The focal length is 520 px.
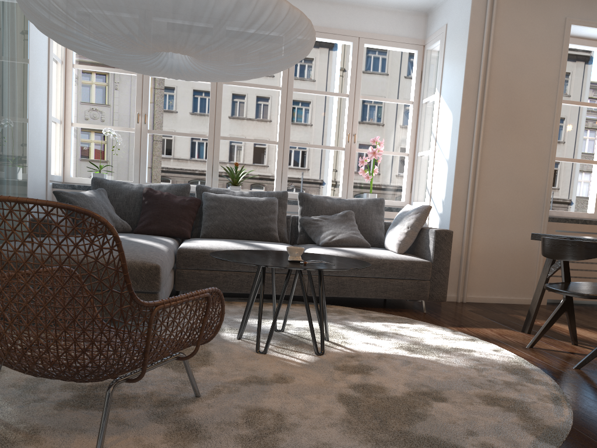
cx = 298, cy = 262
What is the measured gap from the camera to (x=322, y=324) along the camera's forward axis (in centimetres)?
263

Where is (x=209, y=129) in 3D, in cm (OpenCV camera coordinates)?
(-87, -129, 502)

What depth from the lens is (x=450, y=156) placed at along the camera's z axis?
15.1 feet

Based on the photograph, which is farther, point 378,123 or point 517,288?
point 378,123

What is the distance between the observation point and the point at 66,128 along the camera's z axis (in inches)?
189

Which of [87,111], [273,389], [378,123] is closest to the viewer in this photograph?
[273,389]

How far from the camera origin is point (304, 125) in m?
57.4

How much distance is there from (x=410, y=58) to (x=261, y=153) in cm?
1864

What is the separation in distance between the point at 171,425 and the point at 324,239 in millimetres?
2752

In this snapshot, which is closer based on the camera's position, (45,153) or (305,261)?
(305,261)

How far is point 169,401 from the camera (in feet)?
6.18

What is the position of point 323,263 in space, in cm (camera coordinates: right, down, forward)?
(12, 1, 255)

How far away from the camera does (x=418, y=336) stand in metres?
3.14

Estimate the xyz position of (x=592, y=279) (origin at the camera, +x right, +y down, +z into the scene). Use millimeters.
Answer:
(2755, 158, 4829)

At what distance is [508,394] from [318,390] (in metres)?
0.83

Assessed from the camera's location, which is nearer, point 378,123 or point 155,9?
point 155,9

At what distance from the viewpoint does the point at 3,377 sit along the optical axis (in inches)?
78.3

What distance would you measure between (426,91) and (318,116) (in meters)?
41.1

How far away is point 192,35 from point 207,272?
1.75m

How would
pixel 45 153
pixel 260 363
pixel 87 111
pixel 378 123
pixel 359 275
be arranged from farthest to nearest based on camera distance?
pixel 87 111 > pixel 378 123 > pixel 45 153 > pixel 359 275 > pixel 260 363

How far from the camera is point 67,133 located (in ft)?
15.8

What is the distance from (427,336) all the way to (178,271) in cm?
175

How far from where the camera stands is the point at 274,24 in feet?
7.58
